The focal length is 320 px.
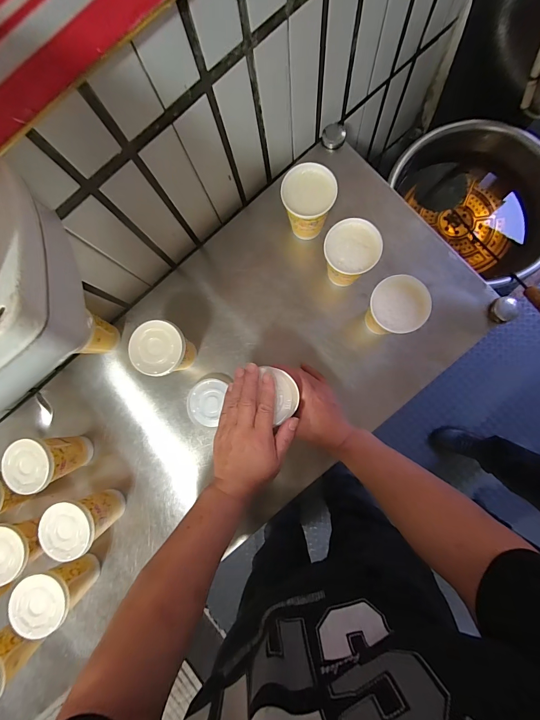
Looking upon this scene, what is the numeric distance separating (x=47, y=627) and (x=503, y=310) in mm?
791

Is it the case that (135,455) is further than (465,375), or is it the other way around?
(465,375)

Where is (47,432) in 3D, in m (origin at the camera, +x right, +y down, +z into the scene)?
(-0.394, 0.128, 0.570)

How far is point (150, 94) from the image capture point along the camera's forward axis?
327 mm

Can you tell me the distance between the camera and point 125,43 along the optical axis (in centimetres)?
27.7

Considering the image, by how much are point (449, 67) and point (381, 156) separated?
0.706 feet

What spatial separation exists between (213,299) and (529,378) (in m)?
1.240

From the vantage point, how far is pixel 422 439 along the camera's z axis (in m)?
1.216

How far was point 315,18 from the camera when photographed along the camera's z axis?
15.29 inches

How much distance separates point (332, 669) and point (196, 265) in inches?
22.15

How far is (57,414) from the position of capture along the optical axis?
579 mm

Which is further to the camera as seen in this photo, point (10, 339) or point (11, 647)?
point (11, 647)

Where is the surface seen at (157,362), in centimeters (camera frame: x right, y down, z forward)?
(-15.7, 0.4, 45.1)

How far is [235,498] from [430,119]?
95.5cm

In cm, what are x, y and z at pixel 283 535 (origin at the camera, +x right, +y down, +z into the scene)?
(3.8, 50.8, 93.0)

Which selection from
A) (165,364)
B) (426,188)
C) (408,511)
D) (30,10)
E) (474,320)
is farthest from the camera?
(426,188)

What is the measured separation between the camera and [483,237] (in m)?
0.707

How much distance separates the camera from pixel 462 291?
51.9cm

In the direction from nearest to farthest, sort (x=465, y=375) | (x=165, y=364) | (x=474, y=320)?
(x=165, y=364), (x=474, y=320), (x=465, y=375)

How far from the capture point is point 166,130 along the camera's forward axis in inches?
14.64

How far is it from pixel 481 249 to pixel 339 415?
0.530 m

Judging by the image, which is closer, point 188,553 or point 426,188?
point 188,553

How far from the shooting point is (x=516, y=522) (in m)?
1.077
